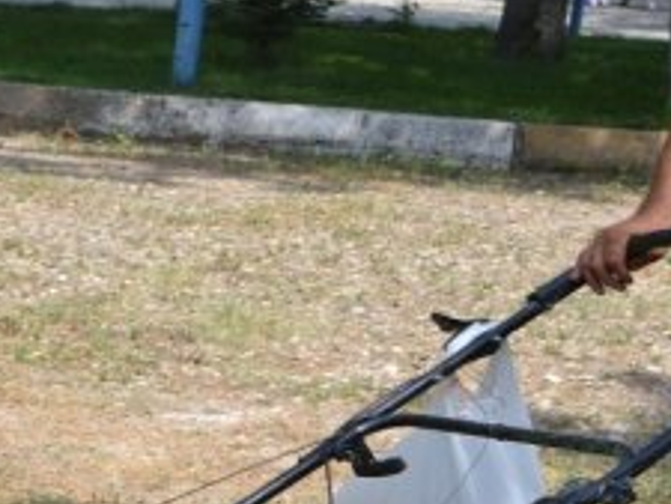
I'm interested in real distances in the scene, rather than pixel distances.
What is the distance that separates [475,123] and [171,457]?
21.1ft

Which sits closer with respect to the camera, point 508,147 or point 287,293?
point 287,293

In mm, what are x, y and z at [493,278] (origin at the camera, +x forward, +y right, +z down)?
(10601, 506, 86)

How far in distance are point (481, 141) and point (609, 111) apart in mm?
1769

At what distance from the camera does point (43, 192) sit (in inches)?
466

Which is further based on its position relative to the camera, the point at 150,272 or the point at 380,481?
the point at 150,272

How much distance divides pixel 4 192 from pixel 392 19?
11.3 metres

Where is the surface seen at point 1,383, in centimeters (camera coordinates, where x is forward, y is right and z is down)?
(856, -87, 34)

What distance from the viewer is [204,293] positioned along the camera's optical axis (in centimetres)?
1003

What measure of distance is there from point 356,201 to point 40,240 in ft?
5.96

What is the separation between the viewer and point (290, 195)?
40.5 feet

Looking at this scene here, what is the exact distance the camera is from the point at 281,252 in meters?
10.9

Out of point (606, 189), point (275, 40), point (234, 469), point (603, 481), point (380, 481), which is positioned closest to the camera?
point (603, 481)

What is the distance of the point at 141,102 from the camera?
47.2 ft

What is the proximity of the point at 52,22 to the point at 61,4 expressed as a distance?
239cm

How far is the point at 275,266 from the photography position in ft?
34.7

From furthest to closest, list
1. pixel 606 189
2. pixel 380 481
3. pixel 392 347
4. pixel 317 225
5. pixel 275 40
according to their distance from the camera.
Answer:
pixel 275 40, pixel 606 189, pixel 317 225, pixel 392 347, pixel 380 481

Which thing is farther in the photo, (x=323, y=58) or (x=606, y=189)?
(x=323, y=58)

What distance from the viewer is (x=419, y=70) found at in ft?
57.8

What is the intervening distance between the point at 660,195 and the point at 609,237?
26 centimetres

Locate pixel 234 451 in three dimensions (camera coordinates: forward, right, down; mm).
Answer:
(7966, -244, 482)

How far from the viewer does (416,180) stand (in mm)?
13264

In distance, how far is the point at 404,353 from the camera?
9327 mm
